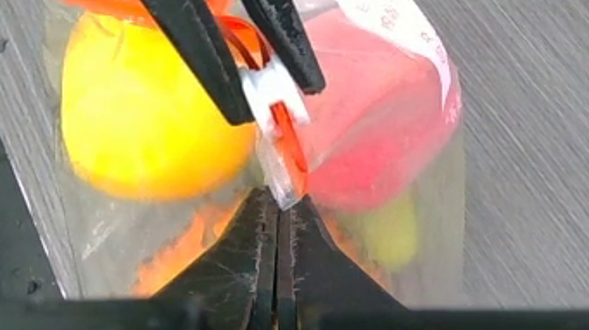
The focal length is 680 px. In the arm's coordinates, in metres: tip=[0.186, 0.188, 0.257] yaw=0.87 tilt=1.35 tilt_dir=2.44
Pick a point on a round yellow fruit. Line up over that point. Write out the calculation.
Round yellow fruit: pixel (145, 135)
Spot straight below the gripper: (280, 207)
Gap right in the image ≈ -0.046 m
Gap up in the image ≈ 0.049 m
Image right, in the arm's axes = (cos(yaw), sin(yaw)) = (cos(0.87), sin(0.87)) = (0.645, 0.764)
Image up, in the arm's axes = (-sin(yaw), cos(yaw)) = (-0.764, 0.645)
Move = gap right × image right + gap up × image up = -0.046 × (0.645, 0.764) + 0.049 × (-0.764, 0.645) = (-0.067, -0.004) m
Target = tip + move = (0.186, 0.188) + (-0.067, -0.004) = (0.119, 0.184) m
Length of the move = √((-0.067)² + (-0.004)²) = 0.067 m
Lined up to begin with (within 0.02 m)? 0.067 ≥ 0.02, so no
